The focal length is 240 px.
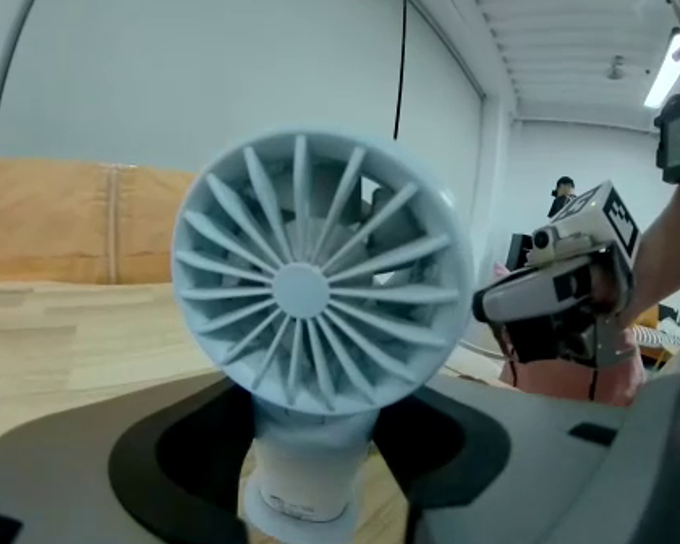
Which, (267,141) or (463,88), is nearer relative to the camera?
(267,141)

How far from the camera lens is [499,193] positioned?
8.733ft

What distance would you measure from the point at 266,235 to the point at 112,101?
0.850 metres

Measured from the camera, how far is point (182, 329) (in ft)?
1.115

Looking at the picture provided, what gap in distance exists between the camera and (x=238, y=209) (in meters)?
0.057

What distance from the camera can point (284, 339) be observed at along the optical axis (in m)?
0.064

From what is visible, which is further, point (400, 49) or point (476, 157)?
point (476, 157)

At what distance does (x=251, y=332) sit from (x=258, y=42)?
107.0cm

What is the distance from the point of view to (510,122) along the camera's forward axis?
2750 millimetres

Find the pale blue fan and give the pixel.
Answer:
[303,284]

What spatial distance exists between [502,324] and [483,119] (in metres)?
3.241

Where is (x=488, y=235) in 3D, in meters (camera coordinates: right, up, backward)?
(1.704, 0.389, -2.620)

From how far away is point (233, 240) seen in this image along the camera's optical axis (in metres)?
0.061

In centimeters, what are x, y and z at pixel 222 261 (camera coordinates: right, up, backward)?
(-3.2, 0.3, -6.3)

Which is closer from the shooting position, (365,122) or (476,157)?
(365,122)

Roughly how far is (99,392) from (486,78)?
134.90 inches

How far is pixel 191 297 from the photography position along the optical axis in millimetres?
59

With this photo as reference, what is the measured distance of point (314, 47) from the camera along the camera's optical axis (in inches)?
31.73
